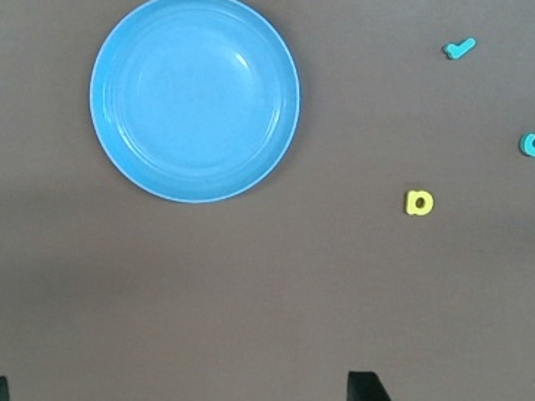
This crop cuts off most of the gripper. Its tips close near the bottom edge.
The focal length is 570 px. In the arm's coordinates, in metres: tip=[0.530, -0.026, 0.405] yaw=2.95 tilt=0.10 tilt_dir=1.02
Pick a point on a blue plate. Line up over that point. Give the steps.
Blue plate: at (195, 80)
Going straight down, the gripper lands at: (222, 159)
Offset right in the image ≈ -0.024 m
Offset up in the image ≈ 0.078 m
Image right, in the arm's axes = (cos(yaw), sin(yaw)) = (cos(2.95), sin(2.95)) = (-0.982, 0.190)
Image up, in the arm's axes = (-sin(yaw), cos(yaw)) = (-0.190, -0.982)
Move = offset right * image right + offset up * image up = -0.024 * (-0.982, 0.190) + 0.078 * (-0.190, -0.982) = (0.009, -0.081) m
New position = tip + move = (0.530, -0.026) + (0.009, -0.081) = (0.539, -0.107) m
Distance to move = sqrt(0.009^2 + (-0.081)^2) = 0.081 m
Lined up before the move (within 0.02 m)? 0.081 >= 0.02, so no
